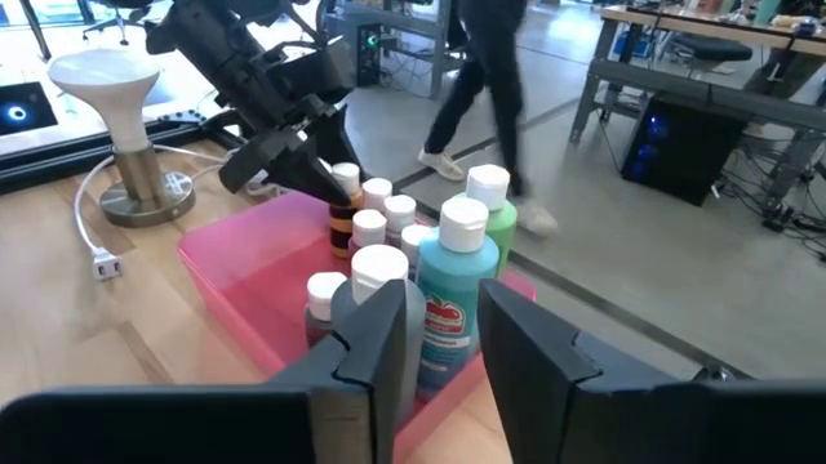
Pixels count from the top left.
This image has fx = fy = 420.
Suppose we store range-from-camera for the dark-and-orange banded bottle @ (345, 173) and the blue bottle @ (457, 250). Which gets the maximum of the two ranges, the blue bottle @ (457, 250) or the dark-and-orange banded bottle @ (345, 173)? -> the dark-and-orange banded bottle
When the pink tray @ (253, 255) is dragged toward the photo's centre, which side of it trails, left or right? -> left
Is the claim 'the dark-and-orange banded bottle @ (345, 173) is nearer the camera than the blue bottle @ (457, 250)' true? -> no
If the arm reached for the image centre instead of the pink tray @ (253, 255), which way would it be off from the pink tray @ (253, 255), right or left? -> right
